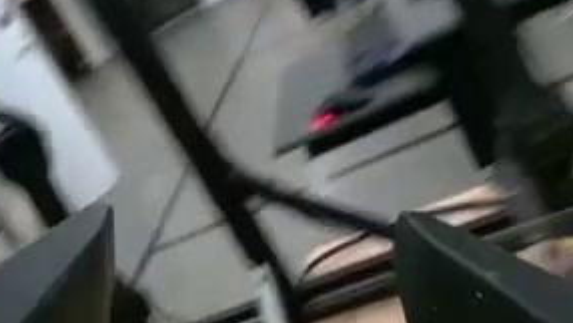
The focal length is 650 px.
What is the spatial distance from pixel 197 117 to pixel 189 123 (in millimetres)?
14

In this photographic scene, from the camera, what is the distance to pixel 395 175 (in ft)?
10.17

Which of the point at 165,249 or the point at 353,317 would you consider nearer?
the point at 353,317

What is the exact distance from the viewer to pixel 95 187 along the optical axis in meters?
4.50

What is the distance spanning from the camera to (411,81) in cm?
129.1

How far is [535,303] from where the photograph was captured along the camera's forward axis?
0.08m

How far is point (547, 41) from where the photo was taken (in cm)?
336.5

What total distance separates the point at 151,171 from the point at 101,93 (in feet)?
5.30

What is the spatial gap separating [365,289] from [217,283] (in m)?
2.06

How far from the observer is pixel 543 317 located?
74 mm

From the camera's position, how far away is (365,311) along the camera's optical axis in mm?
864

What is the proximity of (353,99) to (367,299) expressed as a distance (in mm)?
527

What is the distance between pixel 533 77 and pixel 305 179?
2.74 metres

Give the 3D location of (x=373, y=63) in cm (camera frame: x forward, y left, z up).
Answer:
(137.2, -17.5, 20.4)

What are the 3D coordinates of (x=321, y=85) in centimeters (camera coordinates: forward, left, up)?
(145.9, -7.3, 16.9)

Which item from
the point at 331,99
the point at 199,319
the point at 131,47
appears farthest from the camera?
the point at 331,99

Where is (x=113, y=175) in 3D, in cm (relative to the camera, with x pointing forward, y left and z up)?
(461.2, 125.8, -10.2)

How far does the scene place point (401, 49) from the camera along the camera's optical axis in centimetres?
132.8

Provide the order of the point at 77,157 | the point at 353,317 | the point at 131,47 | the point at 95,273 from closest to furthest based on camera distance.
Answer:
the point at 95,273
the point at 131,47
the point at 353,317
the point at 77,157

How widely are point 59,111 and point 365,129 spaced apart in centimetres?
347.5

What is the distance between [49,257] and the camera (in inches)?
3.20

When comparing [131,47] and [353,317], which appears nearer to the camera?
[131,47]

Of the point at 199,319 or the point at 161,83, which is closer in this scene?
the point at 161,83
